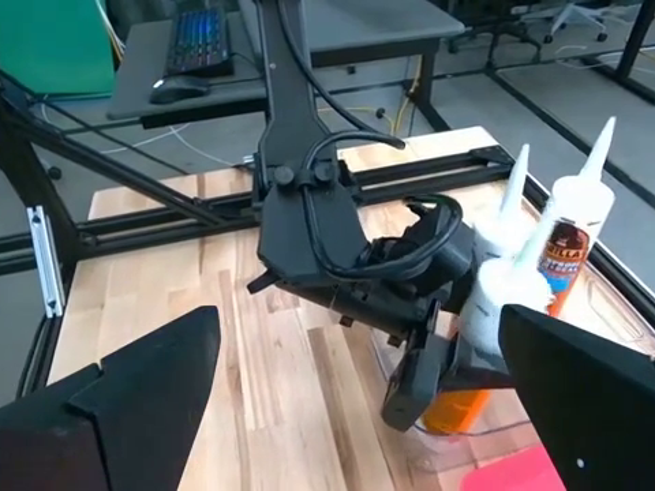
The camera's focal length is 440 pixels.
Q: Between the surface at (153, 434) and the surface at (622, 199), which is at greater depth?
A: The surface at (622, 199) is further away.
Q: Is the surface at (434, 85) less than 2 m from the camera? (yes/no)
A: No
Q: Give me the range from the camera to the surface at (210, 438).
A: Estimated at 0.46 m.
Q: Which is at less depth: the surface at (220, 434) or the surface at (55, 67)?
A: I'd say the surface at (220, 434).
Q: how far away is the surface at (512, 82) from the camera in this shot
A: The surface at (512, 82) sits about 3.06 m away.
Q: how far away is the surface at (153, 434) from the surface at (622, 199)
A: The distance is about 2.48 m.
